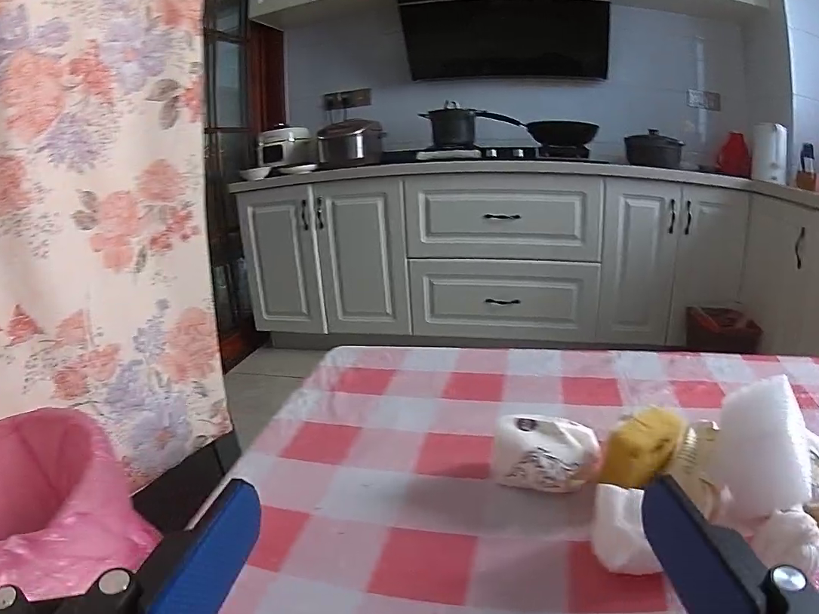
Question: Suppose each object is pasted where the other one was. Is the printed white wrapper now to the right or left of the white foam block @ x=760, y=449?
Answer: right

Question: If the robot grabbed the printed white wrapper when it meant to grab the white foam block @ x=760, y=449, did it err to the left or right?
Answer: left

